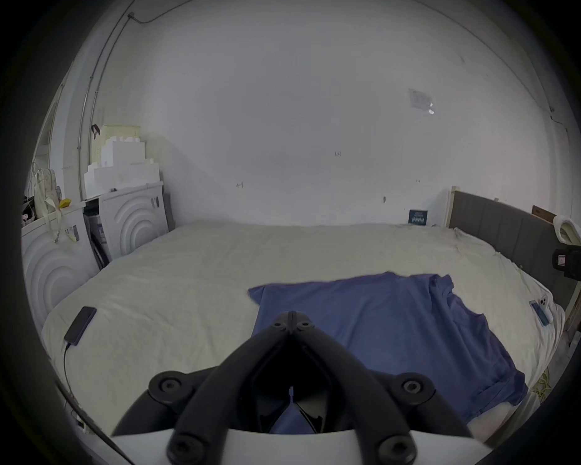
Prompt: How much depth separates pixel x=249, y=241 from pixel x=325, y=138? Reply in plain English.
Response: Estimated 15.4 centimeters.

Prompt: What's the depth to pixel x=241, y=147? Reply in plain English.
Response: Roughly 105.6 centimeters from the viewpoint.

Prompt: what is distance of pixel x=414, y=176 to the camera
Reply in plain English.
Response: It's 101.7 centimeters away.

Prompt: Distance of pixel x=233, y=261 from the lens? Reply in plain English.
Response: 64.2 centimeters from the camera.

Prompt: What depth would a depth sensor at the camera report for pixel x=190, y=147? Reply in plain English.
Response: Around 106.6 centimeters.

